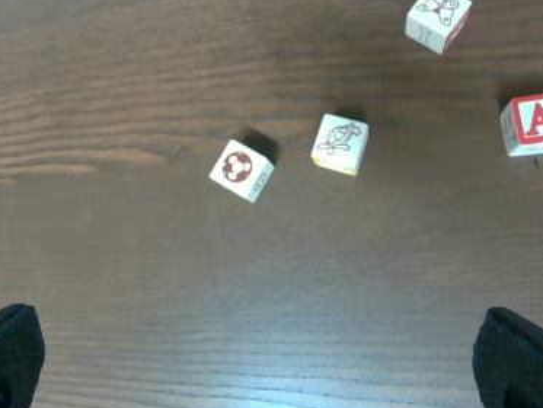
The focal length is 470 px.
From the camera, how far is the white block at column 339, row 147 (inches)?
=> 12.0
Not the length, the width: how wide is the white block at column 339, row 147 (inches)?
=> 1.2
